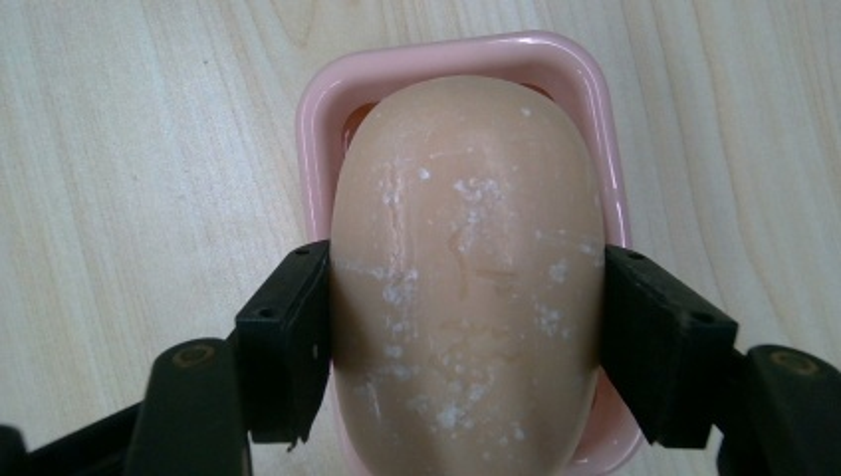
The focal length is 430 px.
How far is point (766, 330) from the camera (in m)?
0.151
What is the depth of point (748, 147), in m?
0.150
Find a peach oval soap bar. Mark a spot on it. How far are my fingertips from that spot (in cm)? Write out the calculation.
Where the fingertips would meet: pixel (453, 262), depth ≈ 11.2 cm
Peach oval soap bar: pixel (469, 238), depth ≈ 7.2 cm
Forward = object depth - fingertip depth = 7.2 - 11.2 = -4.0 cm
Right of the fingertips ≈ -0.1 cm
Down from the fingertips ≈ -0.6 cm
Straight-line distance = sqrt(forward^2 + right^2 + down^2) = sqrt((-4.0)^2 + (-0.1)^2 + (-0.6)^2) = 4.0 cm
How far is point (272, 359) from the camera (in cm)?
6.4
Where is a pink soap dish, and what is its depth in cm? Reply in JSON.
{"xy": [532, 58], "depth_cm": 11.6}
